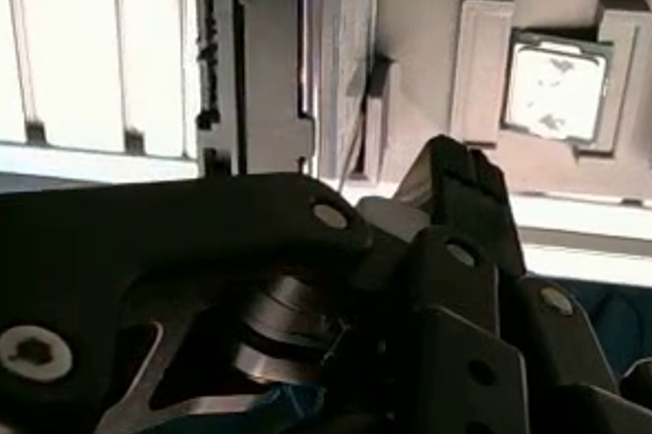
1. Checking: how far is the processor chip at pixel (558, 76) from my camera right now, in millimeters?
304 mm.
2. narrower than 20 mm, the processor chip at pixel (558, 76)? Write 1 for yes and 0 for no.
0
